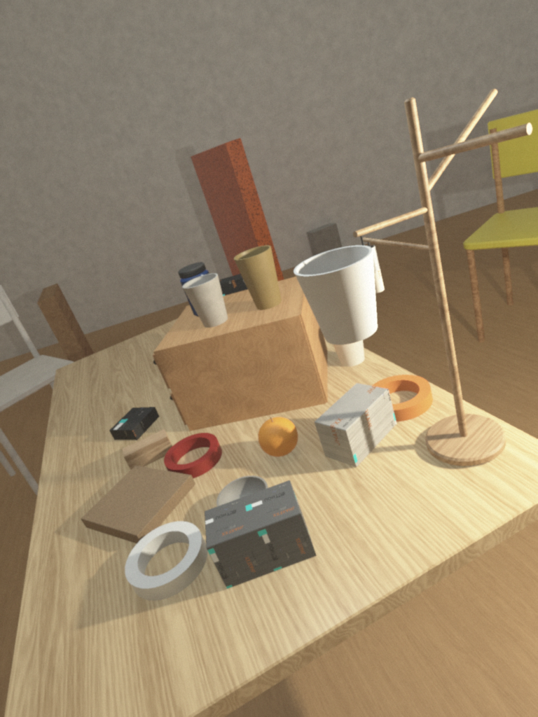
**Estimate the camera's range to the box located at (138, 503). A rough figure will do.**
779 mm.

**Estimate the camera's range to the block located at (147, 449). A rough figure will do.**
905 mm.

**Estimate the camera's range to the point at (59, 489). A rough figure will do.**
932 mm.

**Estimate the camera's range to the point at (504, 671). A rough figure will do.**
960 mm.

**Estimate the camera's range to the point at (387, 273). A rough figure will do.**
3296 mm.

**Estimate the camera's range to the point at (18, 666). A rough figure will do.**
593 mm.

